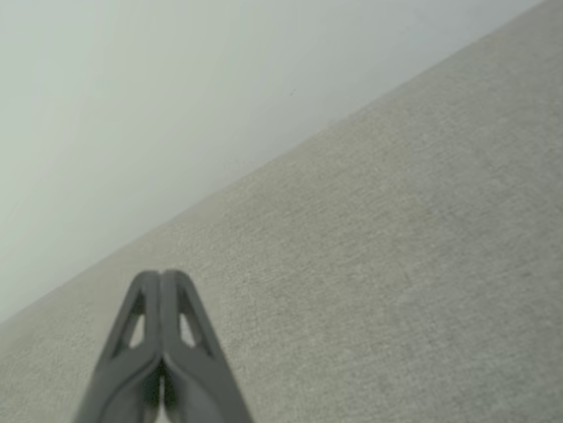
Guess how far the spot at <8, 40> is from the lens.
A: 56.8 cm
B: 97.6 cm
C: 167.9 cm
D: 288.9 cm
Answer: A
Estimate the camera's range to the spot at <64, 64>.
A: 59.4 cm
B: 33.7 cm
Answer: A
Would you say the spot at <543, 380> or the spot at <402, 8> is farther from the camera?
A: the spot at <402, 8>
B: the spot at <543, 380>
Answer: A
